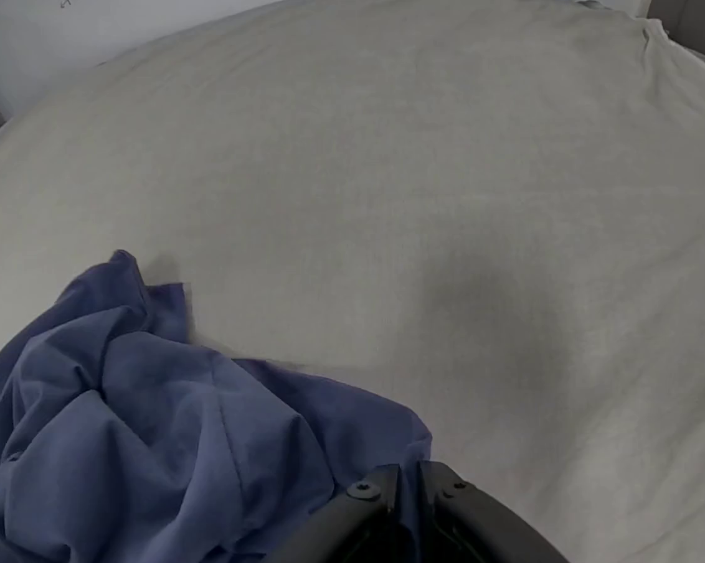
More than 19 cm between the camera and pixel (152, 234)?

Yes

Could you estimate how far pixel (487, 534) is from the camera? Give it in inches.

2.2 in

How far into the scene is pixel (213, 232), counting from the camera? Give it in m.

0.247 m

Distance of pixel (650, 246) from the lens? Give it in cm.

17.8 cm

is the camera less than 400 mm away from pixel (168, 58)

No

